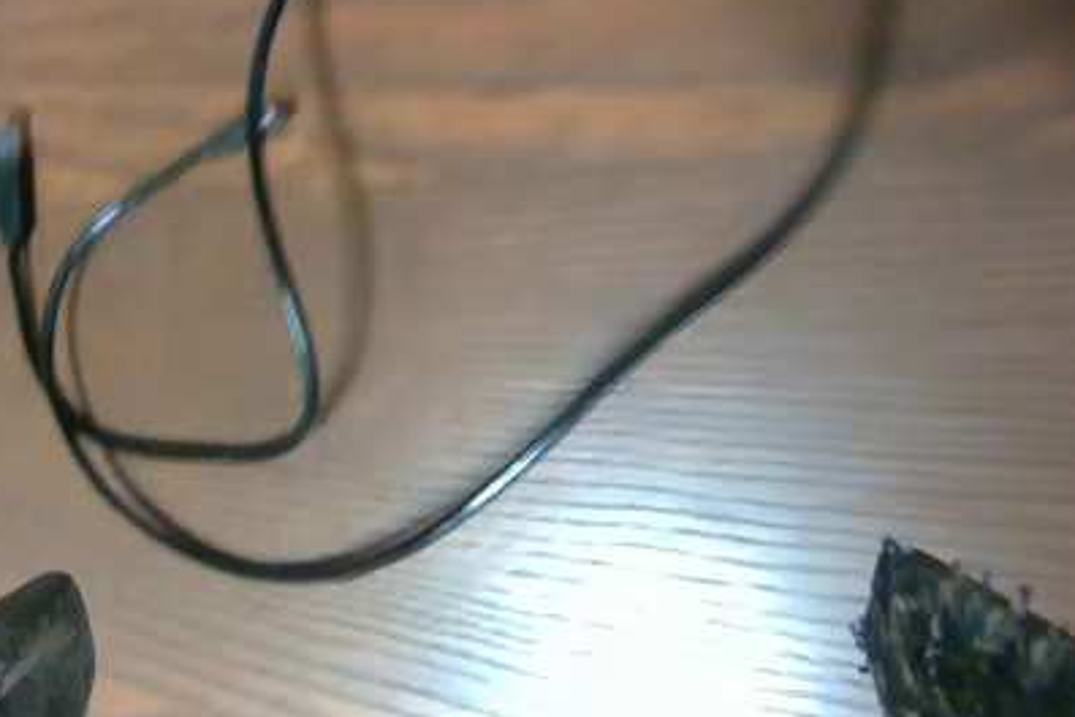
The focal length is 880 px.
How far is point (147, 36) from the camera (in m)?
0.283
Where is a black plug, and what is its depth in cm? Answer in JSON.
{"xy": [12, 142], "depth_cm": 31.7}
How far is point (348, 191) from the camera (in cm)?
25.4
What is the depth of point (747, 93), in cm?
20.2
